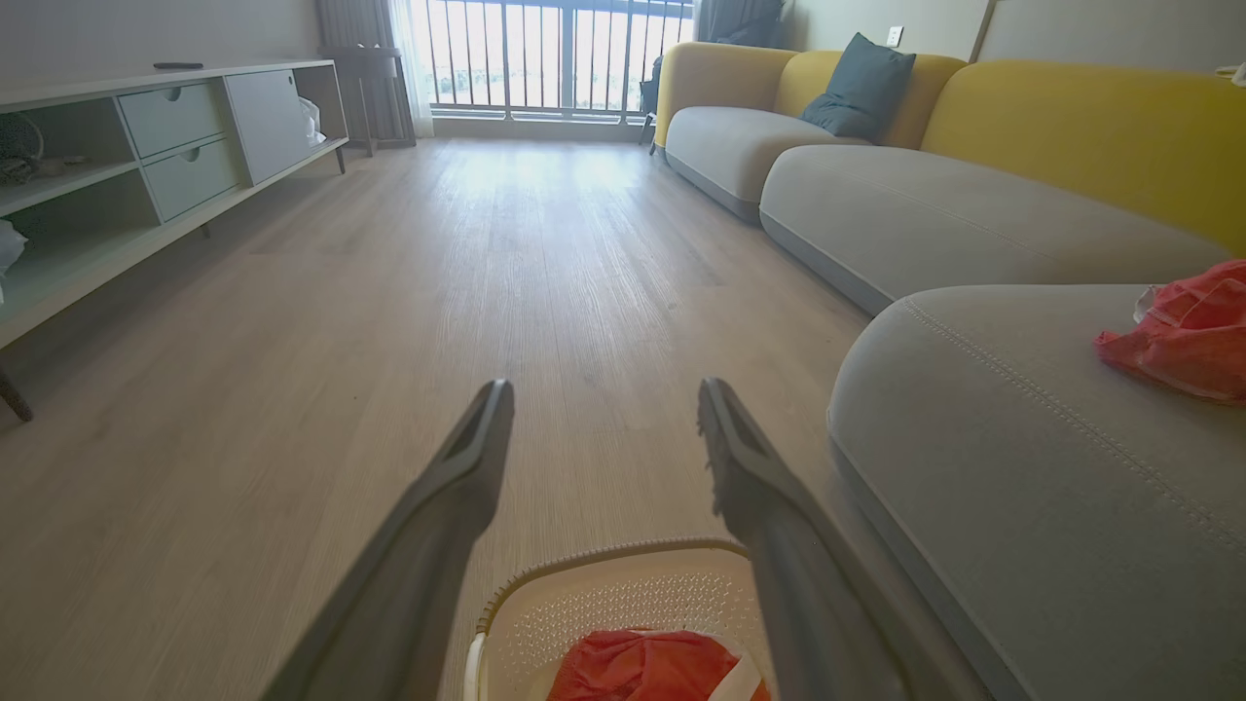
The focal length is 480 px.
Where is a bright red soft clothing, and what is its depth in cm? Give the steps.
Pixel: (625, 665)
Edge pixels: (562, 665), (735, 665)
Span in the image = 735 − 562 = 173 px
Real span ≈ 18.3 cm
Depth = focal length × real span / span in the image = 480 × 18.3 / 173 = 50.8 cm
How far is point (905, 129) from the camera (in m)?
1.664
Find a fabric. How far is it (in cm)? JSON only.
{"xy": [854, 110], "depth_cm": 175.1}
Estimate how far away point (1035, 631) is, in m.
0.399
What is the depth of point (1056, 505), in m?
0.391
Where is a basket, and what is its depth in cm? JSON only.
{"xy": [659, 585], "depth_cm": 49.9}
